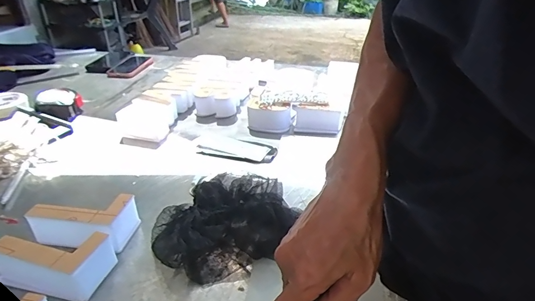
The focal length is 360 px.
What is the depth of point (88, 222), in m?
0.412
